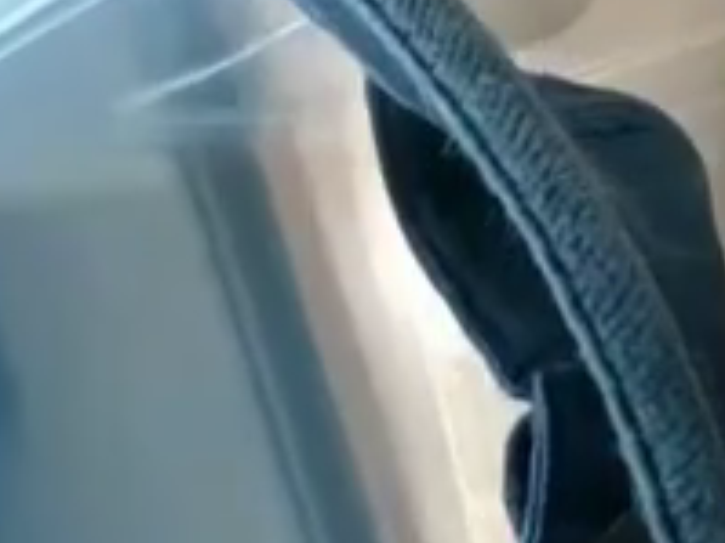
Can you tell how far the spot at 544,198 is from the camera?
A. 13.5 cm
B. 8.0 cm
B
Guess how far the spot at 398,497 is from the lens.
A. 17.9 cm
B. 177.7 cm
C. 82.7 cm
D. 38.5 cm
D
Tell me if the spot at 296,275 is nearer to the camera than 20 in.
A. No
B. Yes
B
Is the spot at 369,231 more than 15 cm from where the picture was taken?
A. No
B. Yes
B
